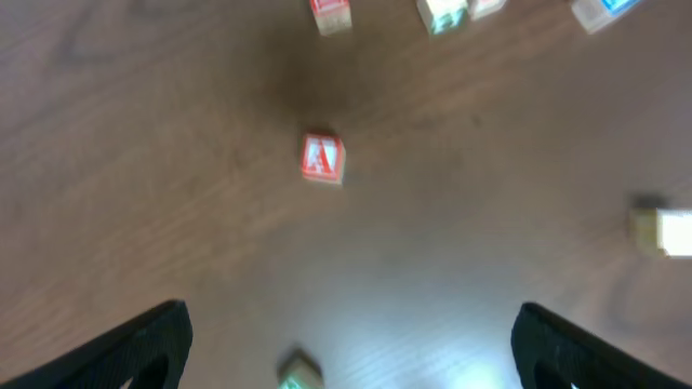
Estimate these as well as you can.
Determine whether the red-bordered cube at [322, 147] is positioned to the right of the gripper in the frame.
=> no
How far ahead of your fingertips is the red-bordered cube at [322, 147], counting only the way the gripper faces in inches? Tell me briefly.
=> About 7.8 inches along the axis.
